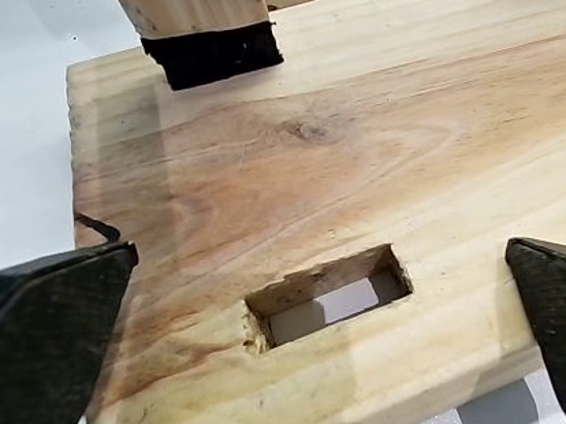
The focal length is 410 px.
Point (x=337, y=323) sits 9.3 centimeters from the camera.
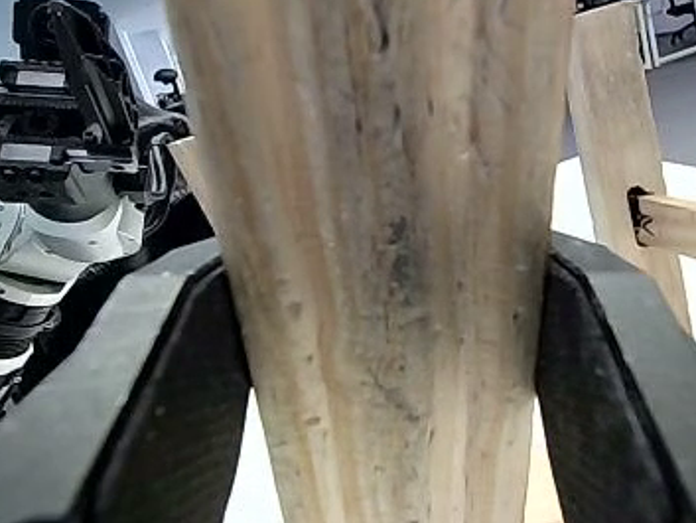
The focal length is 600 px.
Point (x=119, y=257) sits 39.5 centimeters from the camera.
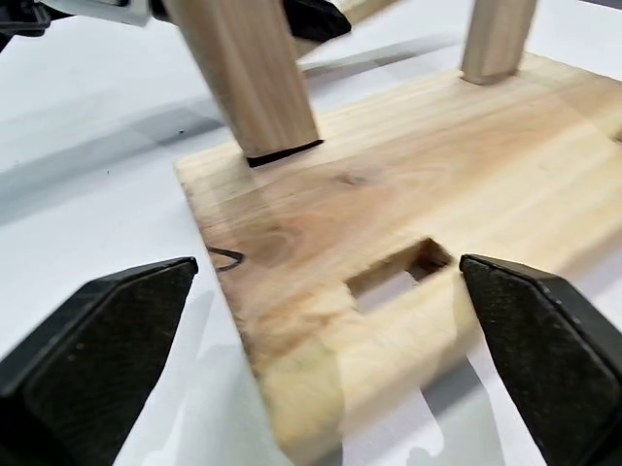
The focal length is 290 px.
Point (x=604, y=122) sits 14.1 centimeters from the camera.
